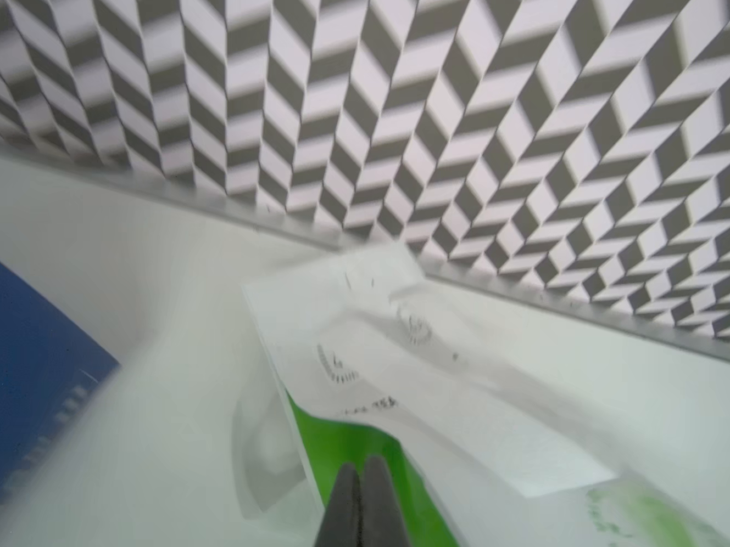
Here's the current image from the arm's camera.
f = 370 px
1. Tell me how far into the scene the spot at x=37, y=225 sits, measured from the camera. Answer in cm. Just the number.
22.4
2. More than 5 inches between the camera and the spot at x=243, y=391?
yep
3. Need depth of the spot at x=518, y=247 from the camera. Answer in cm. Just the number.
34.6
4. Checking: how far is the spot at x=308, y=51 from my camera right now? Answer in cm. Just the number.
22.4
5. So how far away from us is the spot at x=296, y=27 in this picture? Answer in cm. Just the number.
21.3
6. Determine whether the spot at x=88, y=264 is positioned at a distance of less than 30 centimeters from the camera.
yep
